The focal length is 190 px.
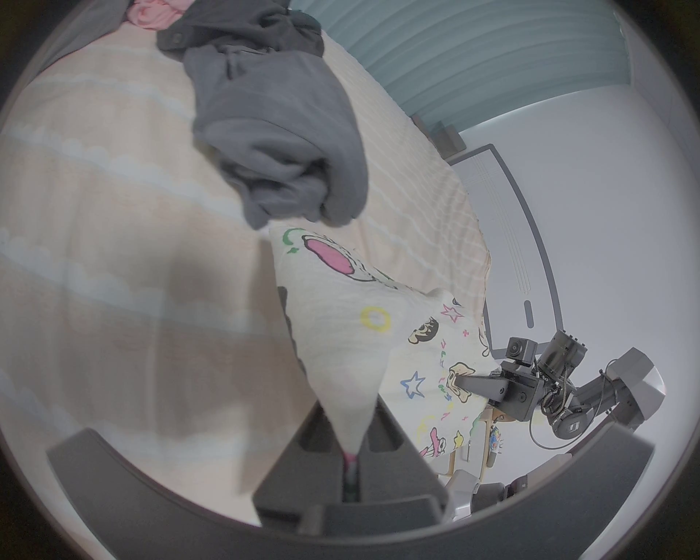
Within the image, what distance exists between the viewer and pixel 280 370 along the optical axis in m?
0.124

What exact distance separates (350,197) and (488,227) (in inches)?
50.29

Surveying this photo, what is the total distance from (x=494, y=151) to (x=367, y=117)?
1365mm

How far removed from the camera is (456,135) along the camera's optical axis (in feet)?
4.014

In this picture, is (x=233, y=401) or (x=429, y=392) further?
(x=429, y=392)

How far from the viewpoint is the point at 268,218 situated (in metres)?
0.144

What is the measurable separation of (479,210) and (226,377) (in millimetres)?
1484

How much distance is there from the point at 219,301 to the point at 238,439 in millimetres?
90

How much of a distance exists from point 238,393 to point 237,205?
134 mm

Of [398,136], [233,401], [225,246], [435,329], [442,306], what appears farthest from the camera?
[398,136]

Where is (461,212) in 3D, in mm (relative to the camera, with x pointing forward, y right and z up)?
(777, 523, 317)

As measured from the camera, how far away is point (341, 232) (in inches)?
8.21

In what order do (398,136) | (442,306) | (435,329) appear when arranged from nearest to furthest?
(435,329), (442,306), (398,136)

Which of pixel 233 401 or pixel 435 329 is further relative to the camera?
pixel 435 329

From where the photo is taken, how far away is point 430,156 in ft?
2.780

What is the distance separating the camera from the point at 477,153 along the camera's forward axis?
1131mm

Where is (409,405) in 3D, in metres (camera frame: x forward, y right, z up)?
(0.110, 0.040, -0.084)

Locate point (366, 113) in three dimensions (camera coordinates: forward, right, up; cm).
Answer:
(39.2, 4.3, 43.4)

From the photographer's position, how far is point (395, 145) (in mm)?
470

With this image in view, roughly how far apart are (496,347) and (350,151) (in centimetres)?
122.6

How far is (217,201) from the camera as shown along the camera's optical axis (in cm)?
11.6

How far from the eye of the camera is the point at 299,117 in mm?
101

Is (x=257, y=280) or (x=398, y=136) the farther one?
(x=398, y=136)
